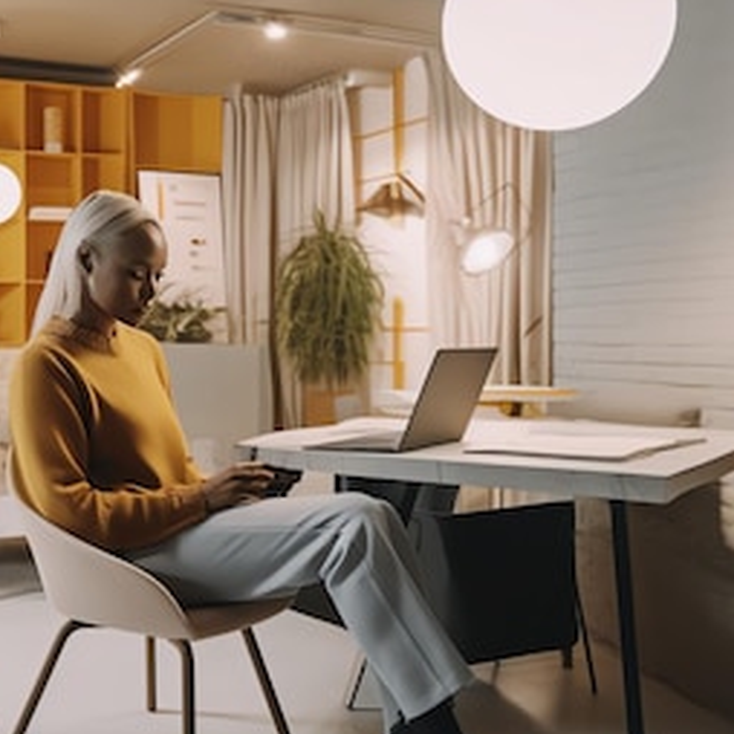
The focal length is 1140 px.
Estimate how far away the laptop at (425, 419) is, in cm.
218.2
